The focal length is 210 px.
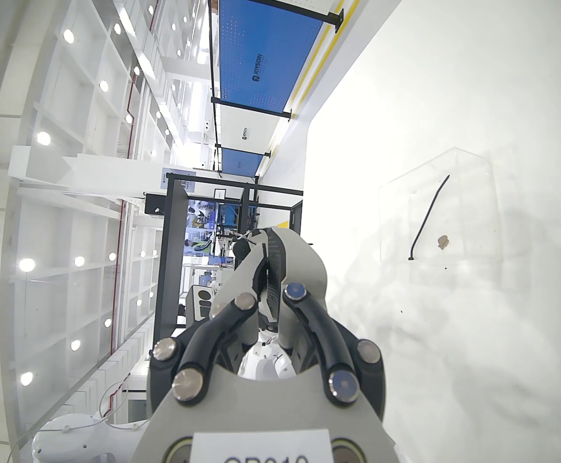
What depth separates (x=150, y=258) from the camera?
205.78 inches

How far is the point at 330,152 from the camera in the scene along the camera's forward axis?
47.2 centimetres

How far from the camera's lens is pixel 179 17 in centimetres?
418.5

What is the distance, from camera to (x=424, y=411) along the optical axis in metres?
0.208

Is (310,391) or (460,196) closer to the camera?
(310,391)

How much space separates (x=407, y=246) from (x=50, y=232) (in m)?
4.433

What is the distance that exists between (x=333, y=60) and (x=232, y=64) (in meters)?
1.020

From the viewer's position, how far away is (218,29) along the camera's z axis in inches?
67.00

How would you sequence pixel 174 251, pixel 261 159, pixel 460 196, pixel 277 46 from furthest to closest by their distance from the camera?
pixel 261 159
pixel 277 46
pixel 174 251
pixel 460 196

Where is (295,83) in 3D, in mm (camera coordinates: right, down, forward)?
(240, -1755, 2258)

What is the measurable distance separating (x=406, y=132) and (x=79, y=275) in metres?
4.942

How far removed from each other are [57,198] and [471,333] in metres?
4.503

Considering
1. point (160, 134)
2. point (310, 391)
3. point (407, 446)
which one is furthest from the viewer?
point (160, 134)

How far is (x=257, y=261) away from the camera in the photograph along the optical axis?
11.4 cm

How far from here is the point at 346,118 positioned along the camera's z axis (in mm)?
408

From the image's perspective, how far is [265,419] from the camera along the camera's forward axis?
0.179ft

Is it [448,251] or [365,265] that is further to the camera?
[365,265]

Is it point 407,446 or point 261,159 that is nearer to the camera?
point 407,446

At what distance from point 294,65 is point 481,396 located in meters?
2.682

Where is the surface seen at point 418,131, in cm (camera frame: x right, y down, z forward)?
(17.7, -13.1, 24.2)

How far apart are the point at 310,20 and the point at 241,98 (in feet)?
3.753

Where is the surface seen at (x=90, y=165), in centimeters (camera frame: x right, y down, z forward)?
(-294.6, -119.1, 321.9)

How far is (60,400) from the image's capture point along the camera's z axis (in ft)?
10.142
